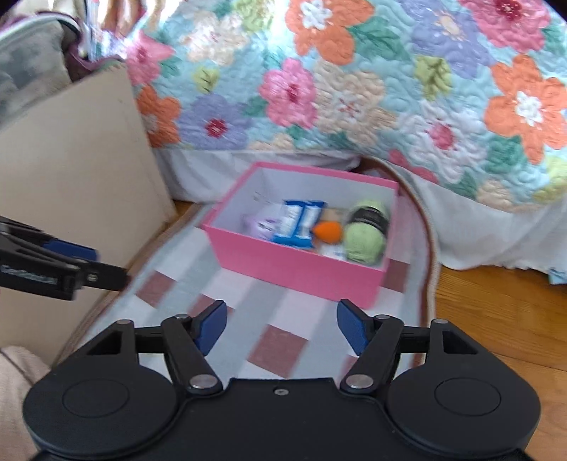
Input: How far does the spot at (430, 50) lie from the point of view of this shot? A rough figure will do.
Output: about 23 centimeters
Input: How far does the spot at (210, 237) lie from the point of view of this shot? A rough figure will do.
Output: about 43 centimeters
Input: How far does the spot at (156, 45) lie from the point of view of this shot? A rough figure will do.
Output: about 41 centimeters
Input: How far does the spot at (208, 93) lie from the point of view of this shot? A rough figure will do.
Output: about 47 centimeters
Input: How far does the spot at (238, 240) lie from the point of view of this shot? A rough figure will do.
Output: about 40 centimeters
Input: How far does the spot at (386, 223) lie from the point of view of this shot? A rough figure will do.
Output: about 44 centimeters
